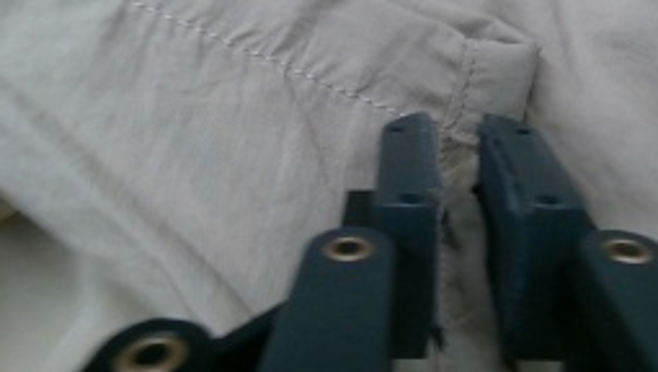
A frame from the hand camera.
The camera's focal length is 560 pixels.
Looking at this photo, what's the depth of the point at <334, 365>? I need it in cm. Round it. 5
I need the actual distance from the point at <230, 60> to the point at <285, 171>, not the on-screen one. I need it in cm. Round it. 3
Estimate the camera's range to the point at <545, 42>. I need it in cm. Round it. 13
